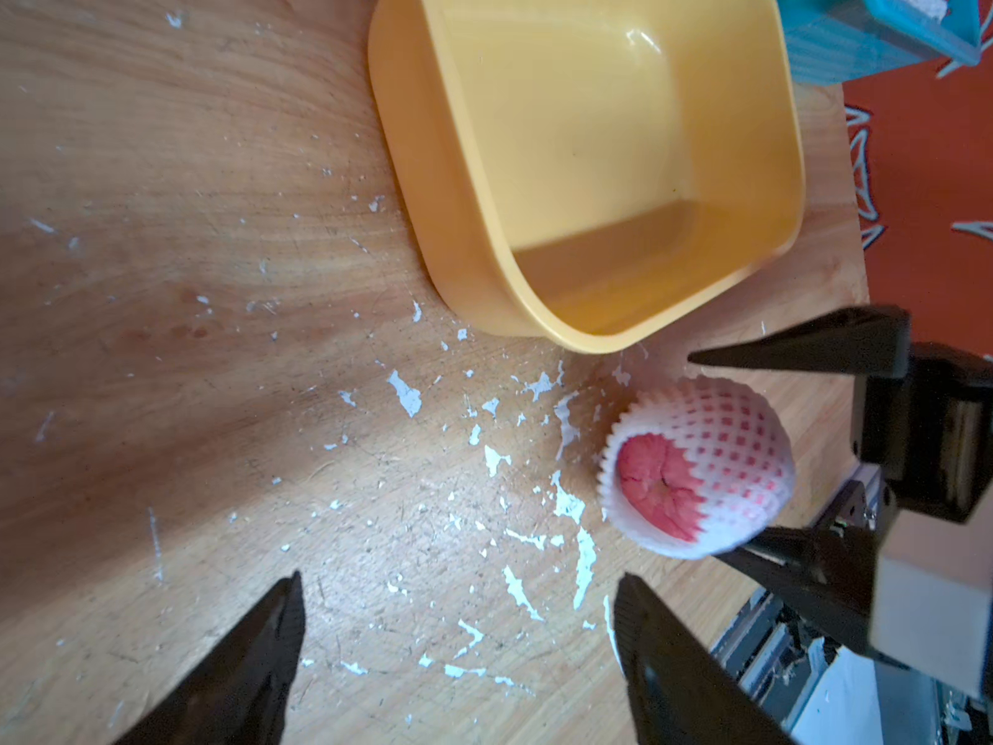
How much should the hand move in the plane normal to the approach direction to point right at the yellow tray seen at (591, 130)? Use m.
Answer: 0.075 right; 0.090 up
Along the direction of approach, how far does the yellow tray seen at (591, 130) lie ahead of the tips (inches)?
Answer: 8.1
